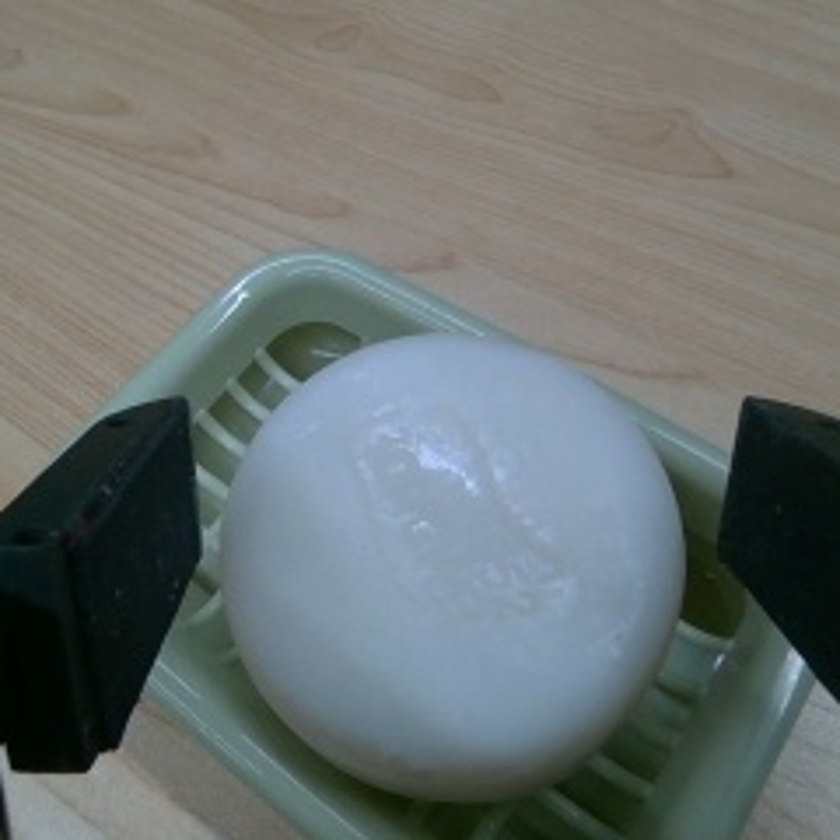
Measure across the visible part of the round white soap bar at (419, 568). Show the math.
Real size: about 6.1 cm
Opposite edges: (225, 568), (680, 568)
Size in the image = 680 - 225 = 455 px
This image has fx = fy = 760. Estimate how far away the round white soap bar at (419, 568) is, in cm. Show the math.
Depth = focal length * real size / size in the image = 760 * 6.1 / 455 = 10.2 cm
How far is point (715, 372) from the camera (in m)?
0.17
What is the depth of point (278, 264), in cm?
15.2
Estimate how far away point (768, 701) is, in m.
0.11
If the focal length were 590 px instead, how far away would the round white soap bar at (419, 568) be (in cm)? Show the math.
Depth = focal length * real size / size in the image = 590 * 6.1 / 455 = 7.9 cm
